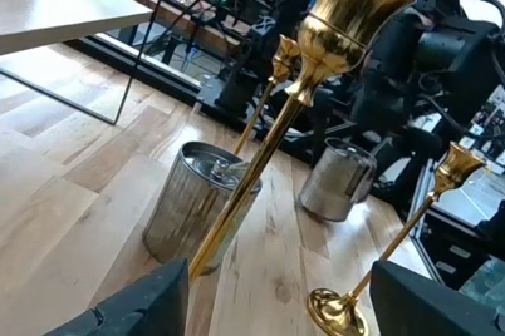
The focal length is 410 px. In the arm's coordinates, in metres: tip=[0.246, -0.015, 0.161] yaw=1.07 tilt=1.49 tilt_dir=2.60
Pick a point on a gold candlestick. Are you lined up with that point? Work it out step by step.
Gold candlestick: at (338, 317)
Going straight down, the gripper lands: below the picture
Error right in the picture ≈ 0.158 m
Error up in the picture ≈ 0.222 m
Picture right, in the arm's axes = (cos(yaw), sin(yaw)) = (cos(1.07), sin(1.07)) = (0.480, 0.877)
Picture up, in the arm's axes = (-sin(yaw), cos(yaw)) = (-0.877, 0.480)
Move = error right × picture right + error up × picture up = 0.158 × (0.480, 0.877) + 0.222 × (-0.877, 0.480) = (-0.119, 0.245) m
Target = tip + move = (0.246, -0.015) + (-0.119, 0.245) = (0.127, 0.230) m
Length of the move = √((-0.119)² + 0.245²) = 0.272 m
Lined up (within 0.02 m)? 0.272 ≥ 0.02, so no
